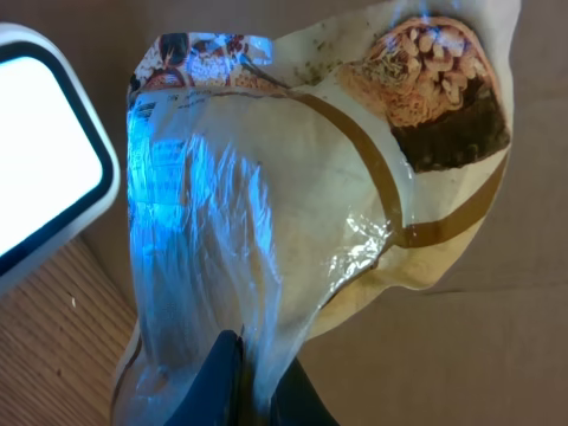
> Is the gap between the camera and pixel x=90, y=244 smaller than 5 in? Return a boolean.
False
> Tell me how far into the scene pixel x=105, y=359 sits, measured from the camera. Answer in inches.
10.5 in.
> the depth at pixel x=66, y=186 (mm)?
165 mm.
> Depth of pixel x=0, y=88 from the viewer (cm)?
14.3 cm.
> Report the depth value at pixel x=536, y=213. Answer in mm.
238 mm.
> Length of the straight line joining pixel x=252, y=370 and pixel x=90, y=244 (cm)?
24.2 cm.
